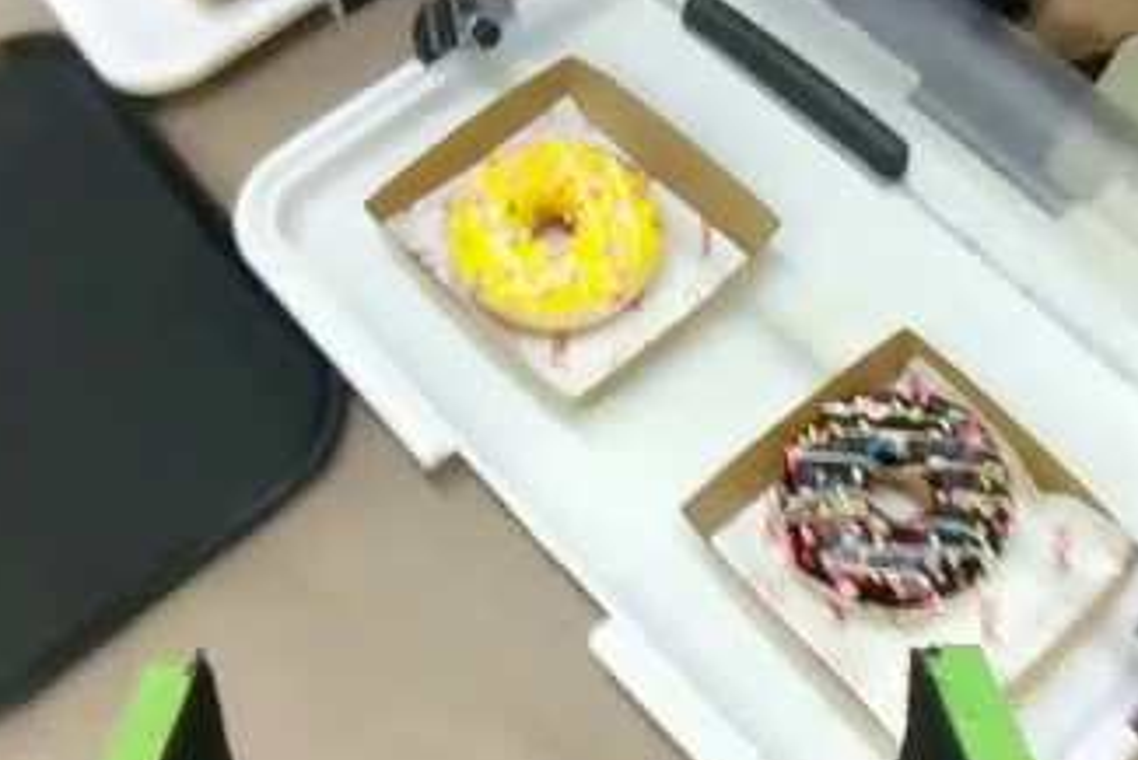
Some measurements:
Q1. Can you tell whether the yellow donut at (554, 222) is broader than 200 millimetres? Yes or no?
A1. no

